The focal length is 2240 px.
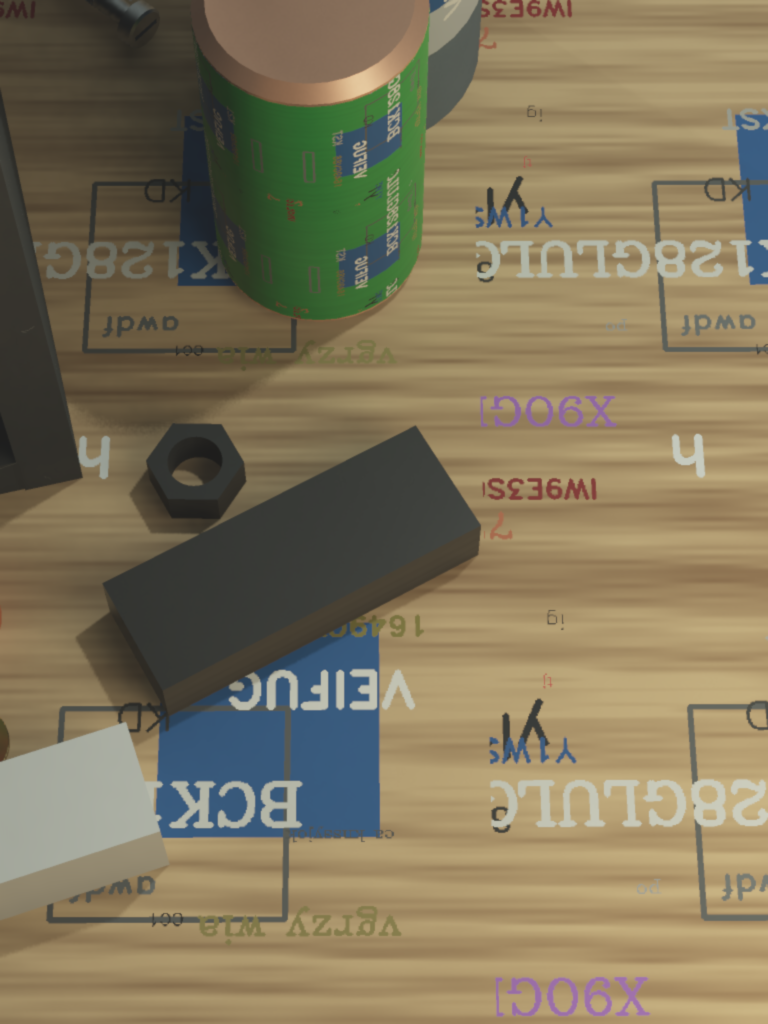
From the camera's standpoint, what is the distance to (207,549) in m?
0.653

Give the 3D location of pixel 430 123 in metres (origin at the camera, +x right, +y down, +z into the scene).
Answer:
(0.015, -0.129, 0.741)

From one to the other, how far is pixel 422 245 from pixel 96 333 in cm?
10.9

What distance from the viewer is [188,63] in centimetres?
75.5

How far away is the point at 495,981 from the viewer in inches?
24.37

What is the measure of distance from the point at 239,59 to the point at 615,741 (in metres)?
0.221

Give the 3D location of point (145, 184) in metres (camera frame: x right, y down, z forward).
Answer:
(-0.078, -0.107, 0.733)

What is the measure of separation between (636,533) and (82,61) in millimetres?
250

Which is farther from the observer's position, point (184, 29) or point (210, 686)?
point (184, 29)

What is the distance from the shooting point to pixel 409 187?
0.667 m

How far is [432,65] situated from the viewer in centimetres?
71.3

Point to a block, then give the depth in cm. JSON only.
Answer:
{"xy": [292, 569], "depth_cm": 65.0}

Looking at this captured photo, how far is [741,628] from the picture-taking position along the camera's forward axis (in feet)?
2.183

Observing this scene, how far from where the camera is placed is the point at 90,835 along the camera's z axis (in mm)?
605

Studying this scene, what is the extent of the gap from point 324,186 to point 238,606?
0.403ft

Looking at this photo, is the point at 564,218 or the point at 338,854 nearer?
the point at 338,854

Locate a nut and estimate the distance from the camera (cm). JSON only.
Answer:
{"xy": [189, 447], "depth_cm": 68.3}

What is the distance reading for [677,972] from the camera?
2.035 ft

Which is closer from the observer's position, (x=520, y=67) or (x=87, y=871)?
(x=87, y=871)
